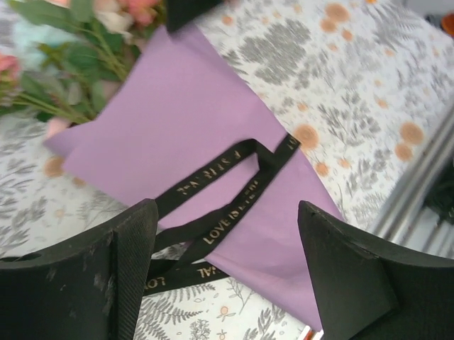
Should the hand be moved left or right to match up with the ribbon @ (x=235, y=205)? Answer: Right
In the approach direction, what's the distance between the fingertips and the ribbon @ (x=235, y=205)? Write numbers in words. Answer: Ten centimetres
